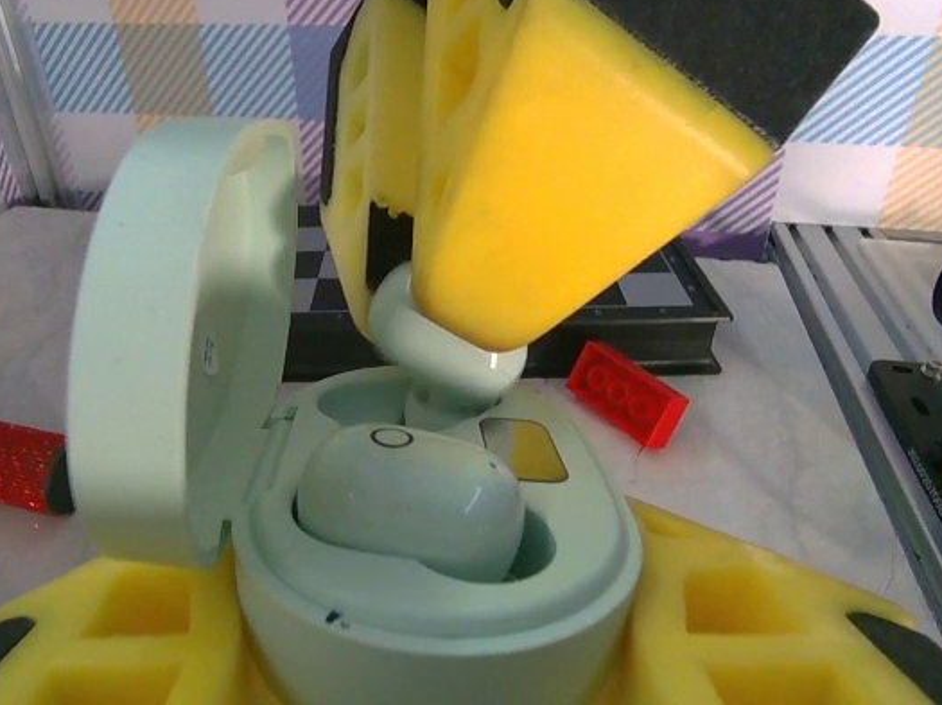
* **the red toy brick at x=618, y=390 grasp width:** 1.4in
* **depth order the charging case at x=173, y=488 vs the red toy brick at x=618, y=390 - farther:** the red toy brick
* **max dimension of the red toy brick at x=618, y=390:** 2.7in
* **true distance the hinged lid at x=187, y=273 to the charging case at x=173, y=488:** 0.6in
